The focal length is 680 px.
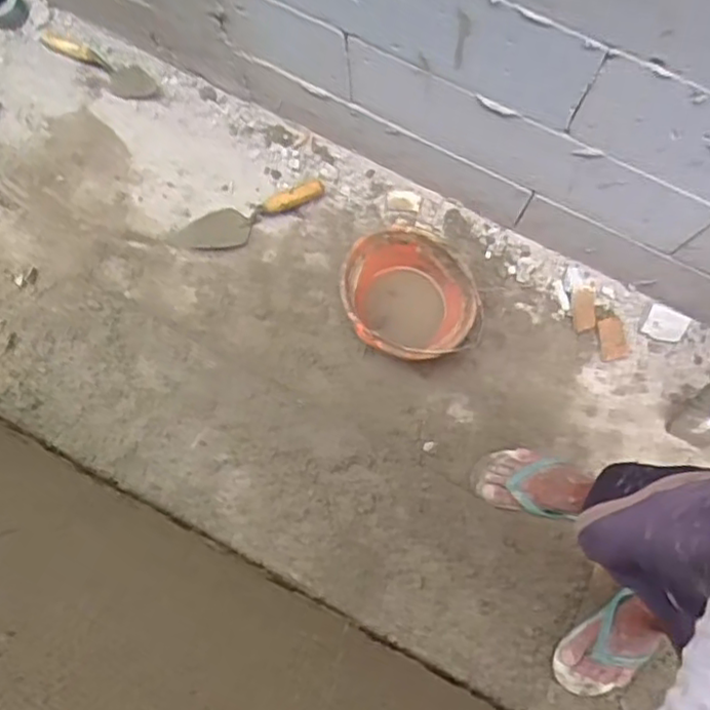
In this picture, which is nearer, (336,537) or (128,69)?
(336,537)

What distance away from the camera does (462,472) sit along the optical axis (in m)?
1.34

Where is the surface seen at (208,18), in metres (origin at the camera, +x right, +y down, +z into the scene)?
(-0.255, -0.586, 1.188)

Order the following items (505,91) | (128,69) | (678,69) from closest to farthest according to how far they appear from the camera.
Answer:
(678,69) < (505,91) < (128,69)

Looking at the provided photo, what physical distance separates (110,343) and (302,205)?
48.4cm

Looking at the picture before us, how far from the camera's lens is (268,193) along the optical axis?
4.690 ft

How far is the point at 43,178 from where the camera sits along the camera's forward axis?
1.47 meters

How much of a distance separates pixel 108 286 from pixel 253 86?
501mm

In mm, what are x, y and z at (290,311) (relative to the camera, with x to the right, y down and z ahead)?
(-130, -88, 1377)

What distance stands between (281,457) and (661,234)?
2.537ft

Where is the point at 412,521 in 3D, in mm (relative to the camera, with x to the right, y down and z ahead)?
(109, 312, 1275)

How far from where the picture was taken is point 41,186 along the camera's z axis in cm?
146.5

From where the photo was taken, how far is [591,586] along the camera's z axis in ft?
4.09

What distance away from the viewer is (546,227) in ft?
4.23

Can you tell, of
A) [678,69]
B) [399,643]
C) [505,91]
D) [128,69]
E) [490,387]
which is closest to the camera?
[678,69]

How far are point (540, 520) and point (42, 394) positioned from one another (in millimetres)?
990

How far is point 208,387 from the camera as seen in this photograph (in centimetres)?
134.3

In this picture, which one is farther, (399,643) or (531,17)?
(399,643)

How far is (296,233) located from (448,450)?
0.54 metres

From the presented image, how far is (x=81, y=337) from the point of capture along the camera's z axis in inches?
54.19

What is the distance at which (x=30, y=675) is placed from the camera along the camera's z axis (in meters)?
0.49

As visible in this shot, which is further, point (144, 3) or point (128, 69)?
point (128, 69)

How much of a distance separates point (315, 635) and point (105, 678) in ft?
1.55
